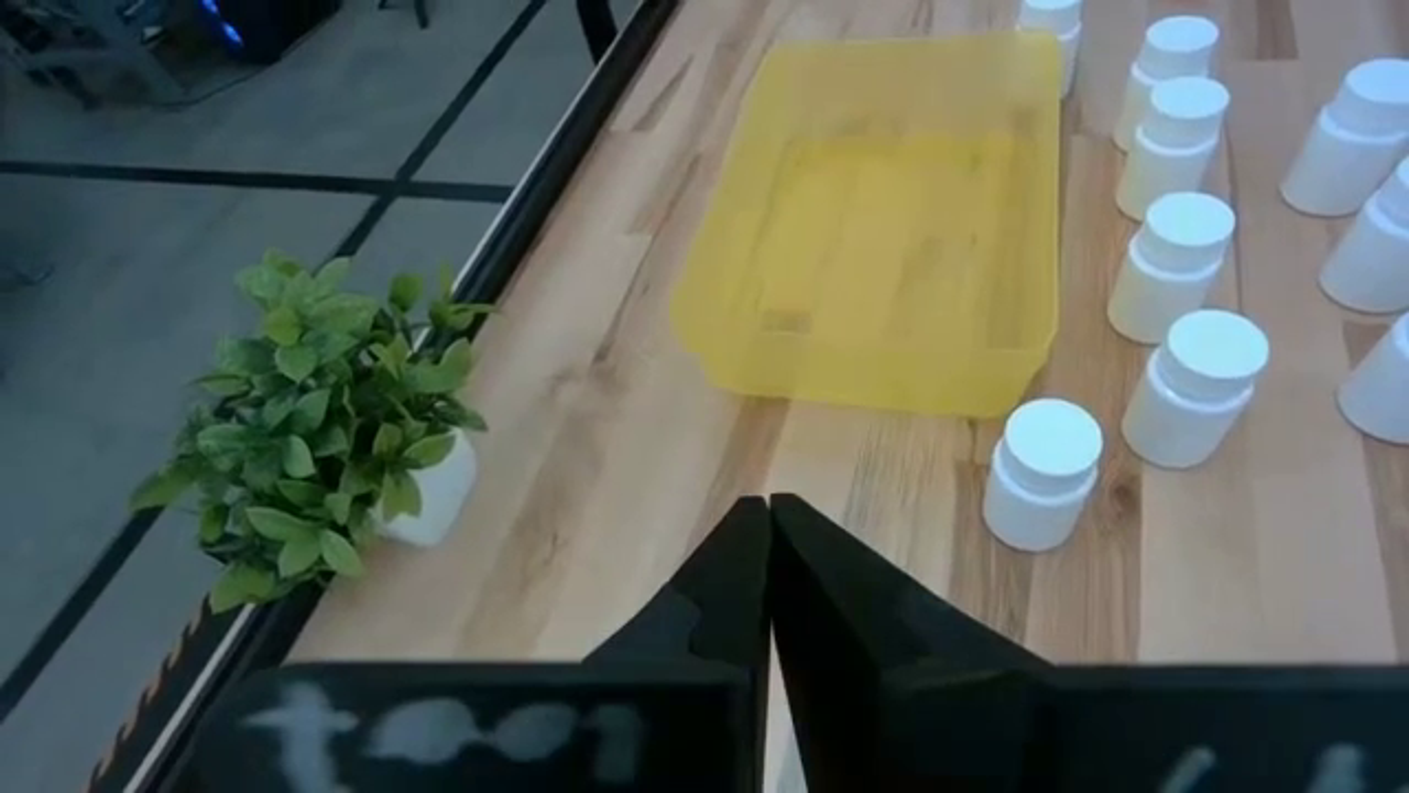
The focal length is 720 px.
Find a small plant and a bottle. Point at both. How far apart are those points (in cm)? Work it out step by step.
Small plant: at (335, 415), depth ≈ 31.9 cm
Bottle: at (1205, 364), depth ≈ 28.3 cm
Offset in the image plane ≈ 36.7 cm
Depth offset = 31.9 − 28.3 = 3.6 cm
Distance = √(offset in the image plane² + depth offset²) = √(36.7² + 3.6²) = 36.9 cm
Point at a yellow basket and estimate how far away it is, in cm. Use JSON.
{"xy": [868, 287], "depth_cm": 43.5}
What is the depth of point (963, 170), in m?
0.473
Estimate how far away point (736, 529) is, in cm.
9.1
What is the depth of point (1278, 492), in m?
0.316
